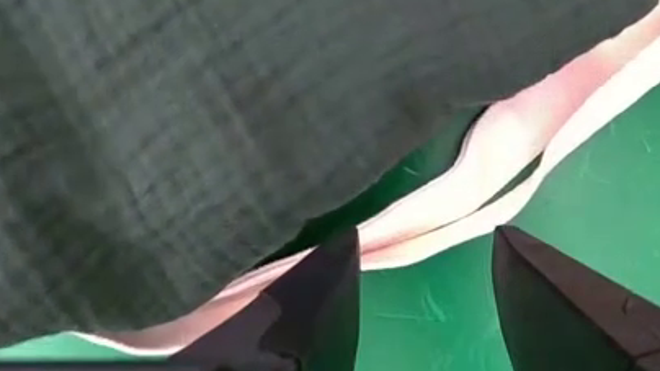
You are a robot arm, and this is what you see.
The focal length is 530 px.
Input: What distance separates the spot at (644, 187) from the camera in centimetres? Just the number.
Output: 17.1
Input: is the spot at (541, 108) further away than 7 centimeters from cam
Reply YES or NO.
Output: YES
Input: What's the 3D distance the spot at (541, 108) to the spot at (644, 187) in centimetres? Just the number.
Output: 4.6
